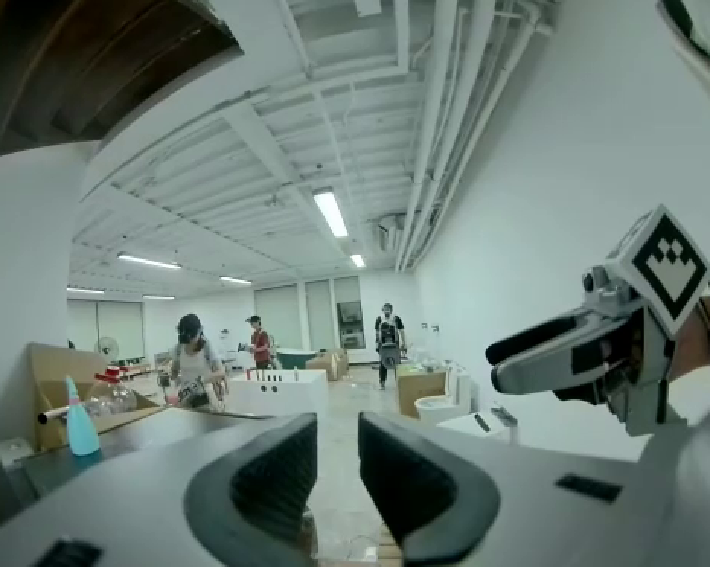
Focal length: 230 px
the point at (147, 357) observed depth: 3.9 m
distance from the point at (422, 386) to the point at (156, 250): 4.7 m
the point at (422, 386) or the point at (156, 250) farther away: the point at (156, 250)
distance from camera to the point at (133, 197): 1.7 m
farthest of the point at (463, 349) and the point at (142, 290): the point at (142, 290)
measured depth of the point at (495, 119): 1.3 m
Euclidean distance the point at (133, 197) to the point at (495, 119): 3.3 m
